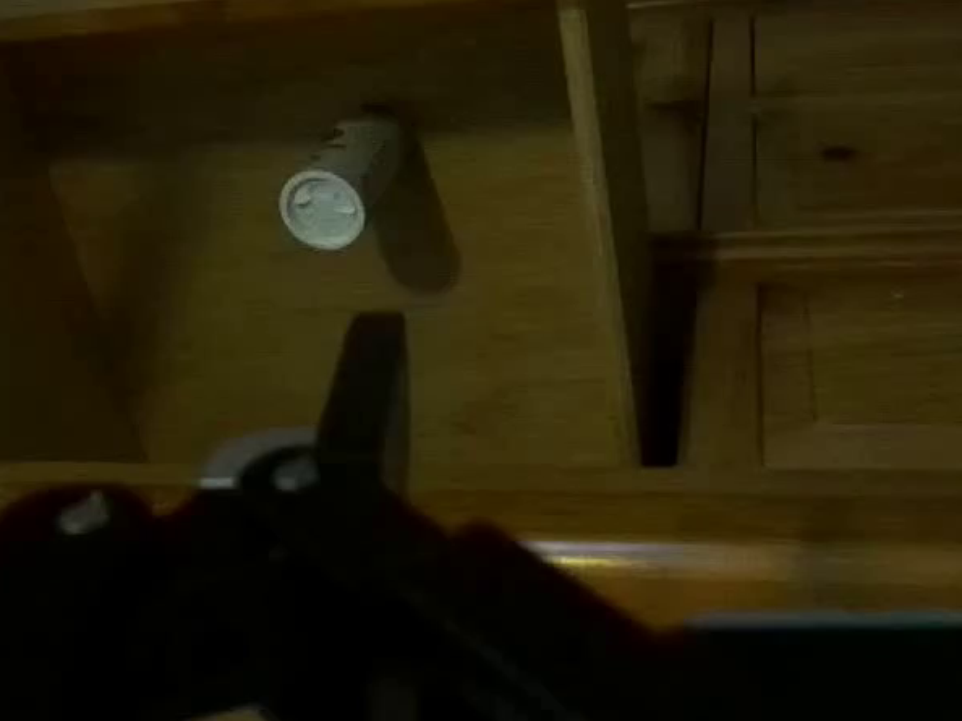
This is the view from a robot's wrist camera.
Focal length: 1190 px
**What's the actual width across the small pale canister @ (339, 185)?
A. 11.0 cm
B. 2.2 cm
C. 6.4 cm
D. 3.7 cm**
D

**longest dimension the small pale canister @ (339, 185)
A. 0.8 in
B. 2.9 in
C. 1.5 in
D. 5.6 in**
B

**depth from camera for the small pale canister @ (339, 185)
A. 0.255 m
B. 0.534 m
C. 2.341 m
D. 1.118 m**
B

